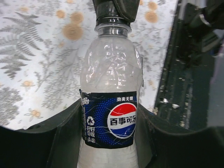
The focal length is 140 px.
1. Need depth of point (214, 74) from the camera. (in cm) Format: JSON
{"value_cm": 37}
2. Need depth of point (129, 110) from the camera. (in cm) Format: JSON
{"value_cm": 10}
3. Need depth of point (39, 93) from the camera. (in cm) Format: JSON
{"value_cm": 27}
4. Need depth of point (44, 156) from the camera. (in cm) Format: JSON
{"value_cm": 6}
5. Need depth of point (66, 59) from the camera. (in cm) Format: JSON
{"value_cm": 30}
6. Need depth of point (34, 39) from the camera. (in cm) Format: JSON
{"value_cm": 30}
